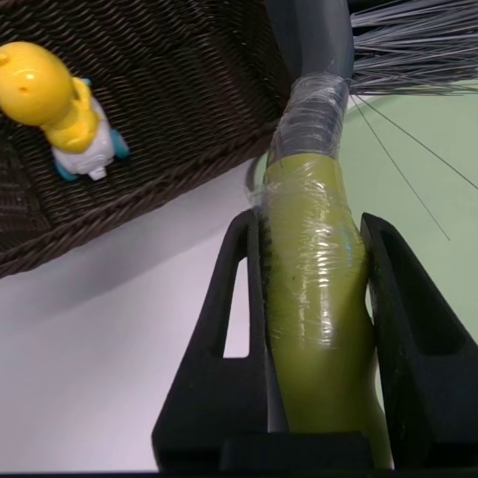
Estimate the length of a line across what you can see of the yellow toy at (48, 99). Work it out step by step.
True size ≈ 11.0 cm
Opposite edges: (0, 46), (107, 164)
Size in pixels = √((107 - 0)² + (164 - 46)²) = 159 px
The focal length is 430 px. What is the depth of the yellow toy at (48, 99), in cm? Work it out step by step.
Depth = focal length · true size / size in pixels = 430 · 11.0 / 159 = 29.7 cm
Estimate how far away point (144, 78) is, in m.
0.410
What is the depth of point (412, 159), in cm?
38.8
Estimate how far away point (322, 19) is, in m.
0.138
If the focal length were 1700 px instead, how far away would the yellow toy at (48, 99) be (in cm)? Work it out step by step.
Depth = focal length · true size / size in pixels = 1700 · 11.0 / 159 = 117.6 cm
